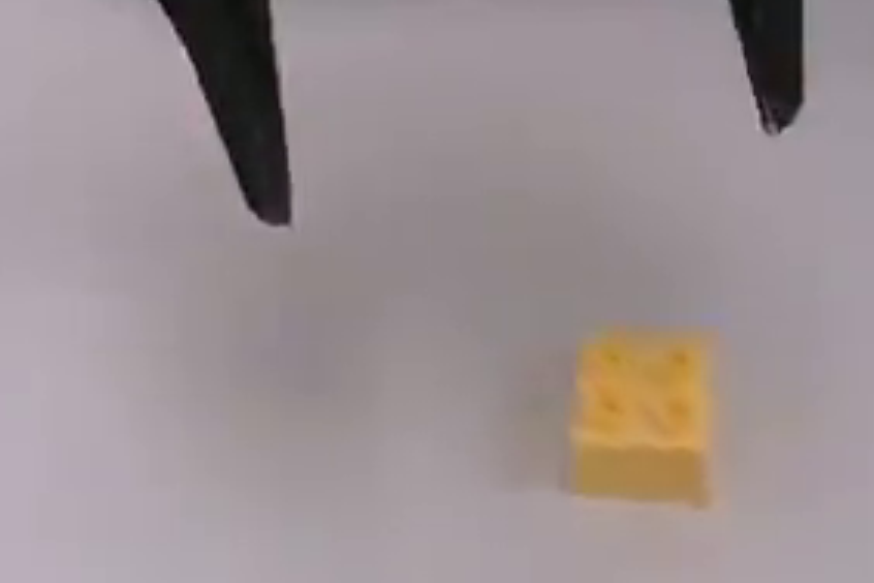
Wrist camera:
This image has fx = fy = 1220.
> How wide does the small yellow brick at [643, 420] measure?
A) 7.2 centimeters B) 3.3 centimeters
B)
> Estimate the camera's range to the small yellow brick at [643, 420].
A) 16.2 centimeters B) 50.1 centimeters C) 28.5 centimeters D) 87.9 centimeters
C)
